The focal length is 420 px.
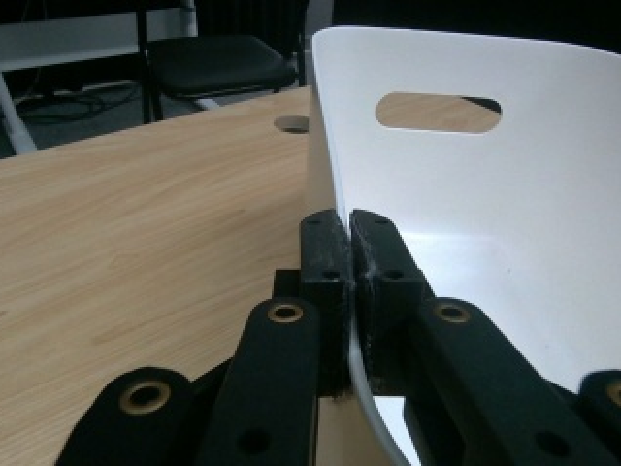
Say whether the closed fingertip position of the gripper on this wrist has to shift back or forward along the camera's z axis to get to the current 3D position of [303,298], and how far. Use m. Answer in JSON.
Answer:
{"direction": "back", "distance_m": 0.035}

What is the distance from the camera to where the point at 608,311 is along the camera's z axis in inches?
9.39

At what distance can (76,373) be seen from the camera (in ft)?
0.73

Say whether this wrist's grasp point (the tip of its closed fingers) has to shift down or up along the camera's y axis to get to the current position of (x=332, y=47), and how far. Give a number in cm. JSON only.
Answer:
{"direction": "up", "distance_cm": 11.6}

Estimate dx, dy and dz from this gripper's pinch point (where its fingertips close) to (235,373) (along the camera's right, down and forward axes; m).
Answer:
(-0.018, 0.012, -0.055)

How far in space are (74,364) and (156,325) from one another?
47mm

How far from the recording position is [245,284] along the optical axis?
11.16 inches

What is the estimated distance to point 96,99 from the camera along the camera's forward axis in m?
1.85

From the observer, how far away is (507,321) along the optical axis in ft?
0.88

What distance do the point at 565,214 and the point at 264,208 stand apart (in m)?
0.22

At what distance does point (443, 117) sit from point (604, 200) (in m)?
0.30

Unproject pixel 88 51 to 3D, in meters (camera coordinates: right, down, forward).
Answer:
(-0.843, -0.688, 1.577)

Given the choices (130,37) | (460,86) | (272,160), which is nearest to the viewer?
(460,86)

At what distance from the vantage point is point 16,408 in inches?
8.14

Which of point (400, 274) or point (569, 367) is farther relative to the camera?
point (569, 367)

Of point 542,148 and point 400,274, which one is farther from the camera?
point 542,148

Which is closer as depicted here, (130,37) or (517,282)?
(517,282)

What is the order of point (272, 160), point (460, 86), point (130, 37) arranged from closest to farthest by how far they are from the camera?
point (460, 86) < point (272, 160) < point (130, 37)

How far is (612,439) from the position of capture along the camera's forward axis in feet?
0.17

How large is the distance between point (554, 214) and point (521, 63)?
10.0 cm

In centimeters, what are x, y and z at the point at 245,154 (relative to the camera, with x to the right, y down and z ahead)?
(-6.5, -7.8, 42.0)

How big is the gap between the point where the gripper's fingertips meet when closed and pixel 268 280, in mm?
180

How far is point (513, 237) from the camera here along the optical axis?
0.31 m

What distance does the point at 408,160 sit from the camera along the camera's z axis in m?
0.29

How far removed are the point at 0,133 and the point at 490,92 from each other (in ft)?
6.13

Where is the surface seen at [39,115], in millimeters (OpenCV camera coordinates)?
(-1107, -480, 1696)

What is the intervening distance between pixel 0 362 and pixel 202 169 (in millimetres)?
222
